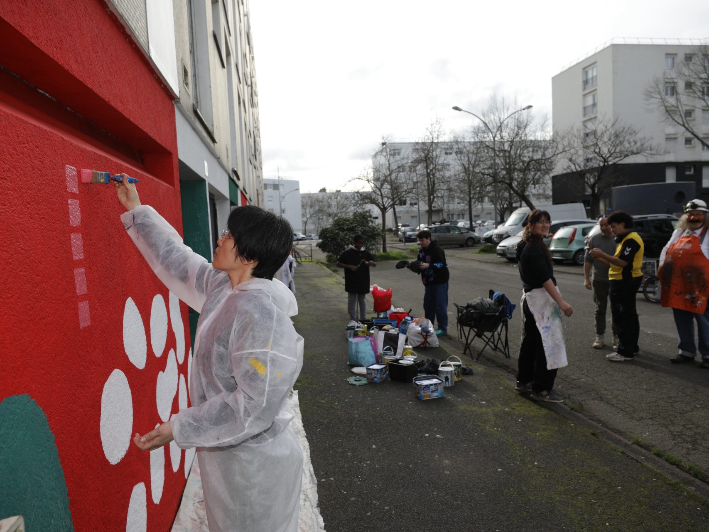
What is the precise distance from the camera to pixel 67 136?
6.34ft

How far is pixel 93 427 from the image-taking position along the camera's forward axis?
177 cm

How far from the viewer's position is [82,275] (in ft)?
5.81

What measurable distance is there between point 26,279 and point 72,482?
0.69 meters

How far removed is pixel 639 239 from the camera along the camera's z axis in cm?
645

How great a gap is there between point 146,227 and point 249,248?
25.9 inches

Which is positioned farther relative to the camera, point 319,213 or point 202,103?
point 319,213

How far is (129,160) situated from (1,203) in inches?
75.5

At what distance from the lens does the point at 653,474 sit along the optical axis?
375 cm

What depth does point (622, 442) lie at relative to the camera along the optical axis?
4300 millimetres

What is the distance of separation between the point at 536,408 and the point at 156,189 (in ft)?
13.9

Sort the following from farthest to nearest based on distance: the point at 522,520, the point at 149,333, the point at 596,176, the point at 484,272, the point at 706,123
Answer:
1. the point at 706,123
2. the point at 596,176
3. the point at 484,272
4. the point at 522,520
5. the point at 149,333

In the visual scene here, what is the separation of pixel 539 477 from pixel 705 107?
144 feet

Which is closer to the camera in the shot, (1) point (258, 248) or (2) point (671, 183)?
(1) point (258, 248)

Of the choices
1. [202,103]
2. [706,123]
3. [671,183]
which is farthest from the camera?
[706,123]

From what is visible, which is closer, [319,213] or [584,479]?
[584,479]

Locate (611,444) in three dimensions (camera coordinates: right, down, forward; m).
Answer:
(2.22, 1.54, 4.25)

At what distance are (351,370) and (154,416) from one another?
166 inches

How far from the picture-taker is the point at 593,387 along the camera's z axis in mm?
5681

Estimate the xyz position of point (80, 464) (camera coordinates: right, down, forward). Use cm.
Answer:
(-92, 66, 164)

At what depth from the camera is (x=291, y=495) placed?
78.5 inches

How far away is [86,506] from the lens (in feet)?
5.47

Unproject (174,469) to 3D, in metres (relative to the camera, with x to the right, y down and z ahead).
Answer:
(-1.14, 1.29, 3.11)
